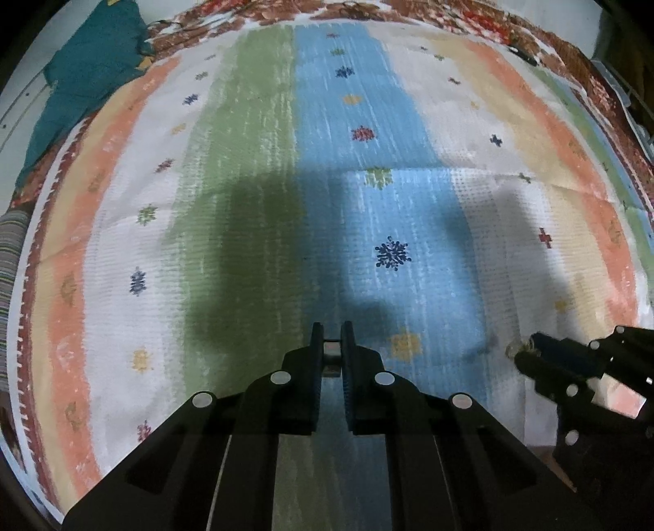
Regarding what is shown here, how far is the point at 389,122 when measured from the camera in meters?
0.195

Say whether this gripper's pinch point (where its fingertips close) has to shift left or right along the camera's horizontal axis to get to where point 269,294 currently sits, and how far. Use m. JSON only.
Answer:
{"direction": "left", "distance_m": 0.038}

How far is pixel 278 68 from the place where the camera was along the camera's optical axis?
9.08 inches

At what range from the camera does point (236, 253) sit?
15.8 cm

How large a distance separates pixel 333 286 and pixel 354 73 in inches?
9.68

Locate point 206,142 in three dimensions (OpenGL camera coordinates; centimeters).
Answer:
(-11.7, 11.9, -19.2)

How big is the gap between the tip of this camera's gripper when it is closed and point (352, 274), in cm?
4.2

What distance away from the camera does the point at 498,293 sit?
0.483ft

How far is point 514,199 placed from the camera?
16.6cm

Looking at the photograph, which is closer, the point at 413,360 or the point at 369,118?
the point at 413,360

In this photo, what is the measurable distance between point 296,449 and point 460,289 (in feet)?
0.470

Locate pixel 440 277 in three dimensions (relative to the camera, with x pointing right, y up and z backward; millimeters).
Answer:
(71, -5, -152)

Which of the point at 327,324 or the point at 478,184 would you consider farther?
the point at 478,184

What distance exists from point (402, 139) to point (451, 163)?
0.153ft

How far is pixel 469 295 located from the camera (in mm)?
148

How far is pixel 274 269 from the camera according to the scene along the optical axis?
6.11 inches

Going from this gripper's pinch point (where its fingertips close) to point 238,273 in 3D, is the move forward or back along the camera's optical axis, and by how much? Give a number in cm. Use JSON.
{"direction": "forward", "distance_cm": 2.3}

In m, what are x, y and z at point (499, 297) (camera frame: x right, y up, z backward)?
(0.117, -0.019, -0.146)

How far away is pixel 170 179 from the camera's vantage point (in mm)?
179

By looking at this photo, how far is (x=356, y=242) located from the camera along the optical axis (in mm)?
161

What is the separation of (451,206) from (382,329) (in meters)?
0.102

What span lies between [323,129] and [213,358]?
0.196 meters

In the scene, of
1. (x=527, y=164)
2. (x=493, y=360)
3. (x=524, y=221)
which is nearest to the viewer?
(x=493, y=360)

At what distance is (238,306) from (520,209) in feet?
0.753

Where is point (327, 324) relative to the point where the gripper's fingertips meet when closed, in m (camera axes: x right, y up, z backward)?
(-0.002, 0.002, -0.015)

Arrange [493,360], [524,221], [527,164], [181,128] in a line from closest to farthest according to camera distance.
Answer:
[493,360] < [524,221] < [527,164] < [181,128]

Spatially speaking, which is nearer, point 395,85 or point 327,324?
point 327,324
